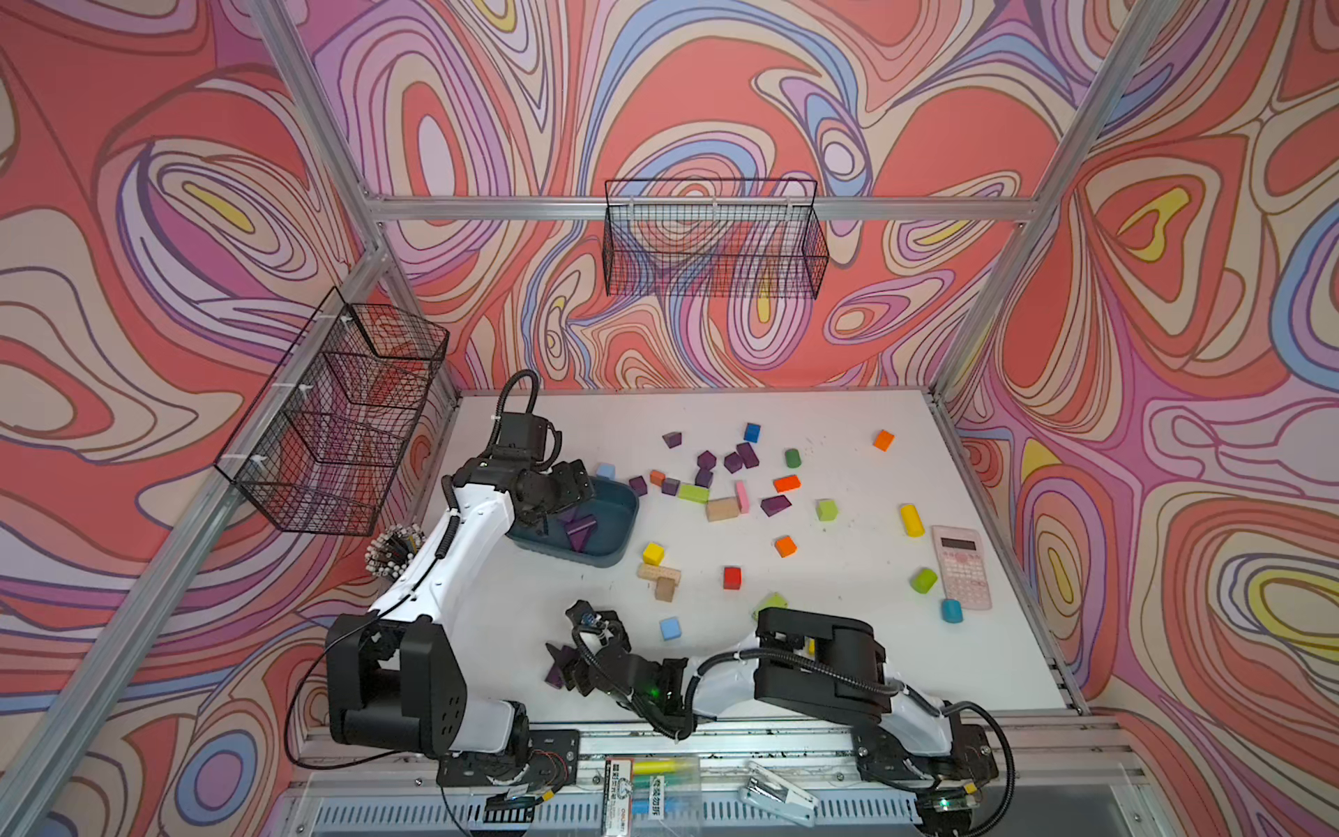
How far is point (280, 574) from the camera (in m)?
0.733
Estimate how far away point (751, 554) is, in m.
0.959
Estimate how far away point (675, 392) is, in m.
1.264
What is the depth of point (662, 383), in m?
1.262
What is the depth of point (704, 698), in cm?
61.6
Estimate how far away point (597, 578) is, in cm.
93.2
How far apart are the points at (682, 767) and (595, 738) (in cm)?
14.1
